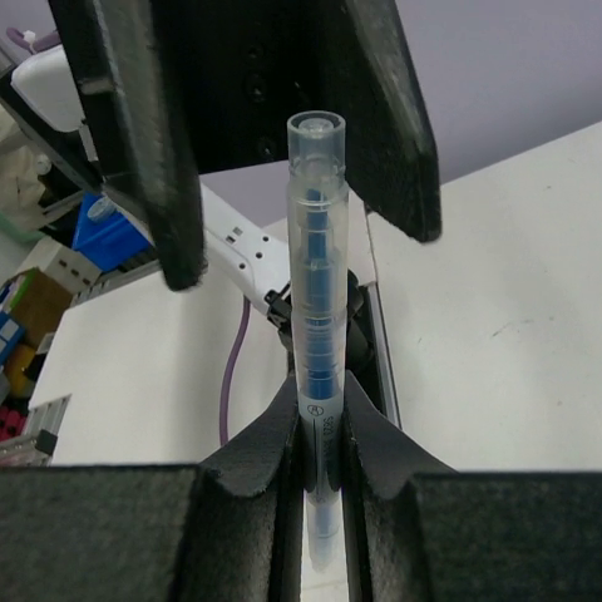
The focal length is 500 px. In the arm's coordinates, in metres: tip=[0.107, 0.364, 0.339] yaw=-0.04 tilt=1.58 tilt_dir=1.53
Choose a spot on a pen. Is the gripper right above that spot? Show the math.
Pen: pixel (316, 251)
Spot straight below the gripper: (511, 584)
Error right in the image ≈ 0.032 m (measured in the arm's xy plane; from this camera angle, the point appears left of the landing spot)
Error up in the image ≈ -0.031 m (measured in the arm's xy plane; from this camera angle, the point appears above the landing spot)
Image right, in the arm's axes = (cos(yaw), sin(yaw)) = (cos(-0.04), sin(-0.04)) = (0.999, -0.040)
Image up, in the arm's axes = (-sin(yaw), cos(yaw)) = (0.040, 0.999)
Move = error right × image right + error up × image up = 0.032 × (0.999, -0.040) + (-0.031) × (0.040, 0.999) = (0.031, -0.032) m
New position = tip + move = (0.107, 0.364) + (0.031, -0.032) = (0.138, 0.332) m
Length of the move = √(0.031² + (-0.032)²) = 0.045 m
Lined up (within 0.02 m)? 0.045 ≥ 0.02, so no
